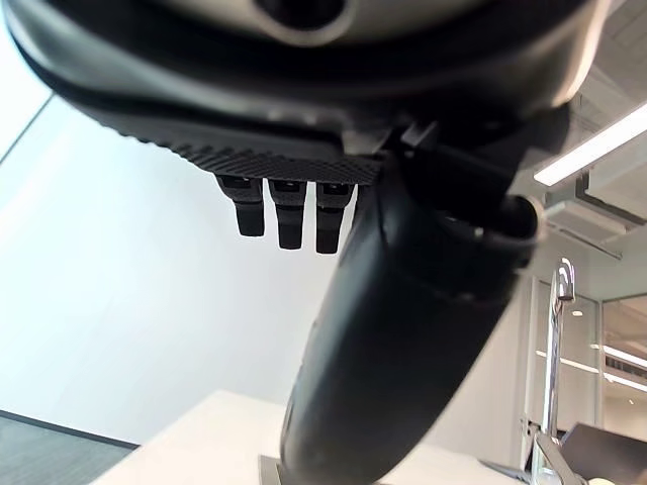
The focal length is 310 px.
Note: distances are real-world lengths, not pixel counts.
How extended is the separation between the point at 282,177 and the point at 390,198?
50 mm

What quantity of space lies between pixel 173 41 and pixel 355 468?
0.405 feet

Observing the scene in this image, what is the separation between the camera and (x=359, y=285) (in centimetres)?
6.6

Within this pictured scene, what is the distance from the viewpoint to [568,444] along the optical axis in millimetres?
902

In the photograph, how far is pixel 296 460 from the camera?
11.6cm

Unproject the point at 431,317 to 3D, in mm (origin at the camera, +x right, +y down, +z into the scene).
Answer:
(19, 13, 63)

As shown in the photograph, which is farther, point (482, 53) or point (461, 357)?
point (461, 357)

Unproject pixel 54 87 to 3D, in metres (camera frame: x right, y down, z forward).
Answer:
(-0.047, -0.028, 0.051)

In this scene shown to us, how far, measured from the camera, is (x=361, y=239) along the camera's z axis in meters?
0.066

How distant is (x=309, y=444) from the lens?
0.104m

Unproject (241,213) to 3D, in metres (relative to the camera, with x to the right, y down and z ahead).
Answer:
(-0.046, -0.020, 0.148)

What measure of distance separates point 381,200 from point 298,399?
7.8 centimetres

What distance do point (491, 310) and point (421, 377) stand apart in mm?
23

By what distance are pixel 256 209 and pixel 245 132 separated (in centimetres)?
8.8

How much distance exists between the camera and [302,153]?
6.9 cm

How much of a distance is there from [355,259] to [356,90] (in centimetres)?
3.3

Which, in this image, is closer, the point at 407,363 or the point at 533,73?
the point at 533,73

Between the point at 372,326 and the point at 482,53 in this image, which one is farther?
the point at 372,326

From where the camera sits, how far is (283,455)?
5.23 inches

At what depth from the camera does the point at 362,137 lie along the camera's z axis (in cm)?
6.2

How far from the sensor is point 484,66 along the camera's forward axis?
0.155 feet
